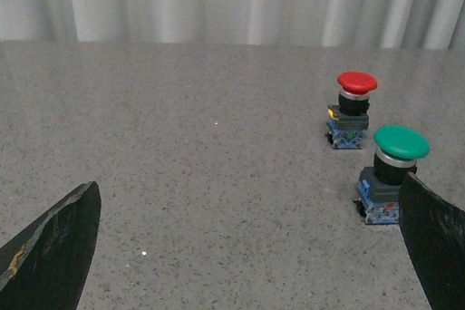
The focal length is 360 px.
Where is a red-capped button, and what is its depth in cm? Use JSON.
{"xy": [356, 82], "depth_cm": 35.6}
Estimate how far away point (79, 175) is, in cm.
34.5
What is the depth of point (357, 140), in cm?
38.3
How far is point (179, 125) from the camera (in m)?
0.427
